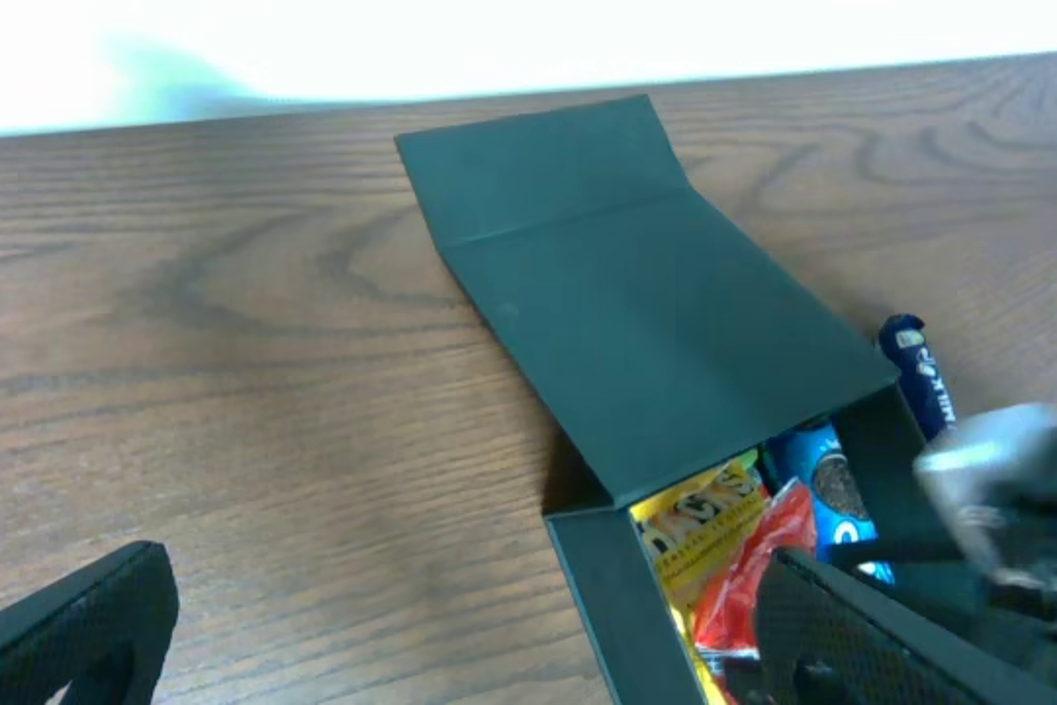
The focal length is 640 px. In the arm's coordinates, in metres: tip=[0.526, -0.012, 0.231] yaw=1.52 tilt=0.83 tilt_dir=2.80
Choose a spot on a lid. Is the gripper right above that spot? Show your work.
Lid: at (680, 351)
Going straight down, the gripper lands at: (311, 573)
Error right in the image ≈ 0.178 m
Error up in the image ≈ 0.114 m
Image right, in the arm's axes = (cos(yaw), sin(yaw)) = (cos(1.52), sin(1.52)) = (0.051, 0.999)
Image up, in the arm's axes = (-sin(yaw), cos(yaw)) = (-0.999, 0.051)
Move = error right × image right + error up × image up = 0.178 × (0.051, 0.999) + 0.114 × (-0.999, 0.051) = (-0.105, 0.184) m
Goal = tip + move = (0.526, -0.012) + (-0.105, 0.184) = (0.421, 0.172) m
Length of the move = √((-0.105)² + 0.184²) = 0.212 m
Lined up (within 0.02 m)? 0.212 ≥ 0.02, so no
